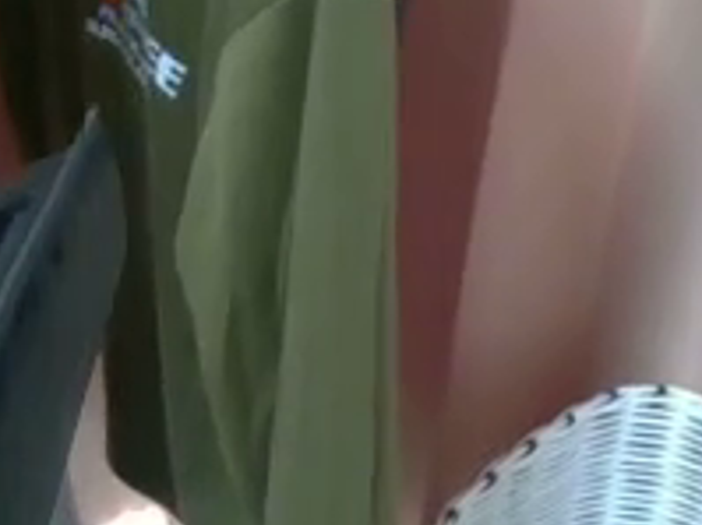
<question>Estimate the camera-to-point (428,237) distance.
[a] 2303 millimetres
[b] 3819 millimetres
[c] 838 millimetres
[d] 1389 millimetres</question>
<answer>c</answer>
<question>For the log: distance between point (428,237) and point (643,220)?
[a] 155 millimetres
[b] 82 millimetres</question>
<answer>a</answer>
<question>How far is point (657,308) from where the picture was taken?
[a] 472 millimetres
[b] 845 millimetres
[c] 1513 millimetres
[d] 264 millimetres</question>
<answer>b</answer>
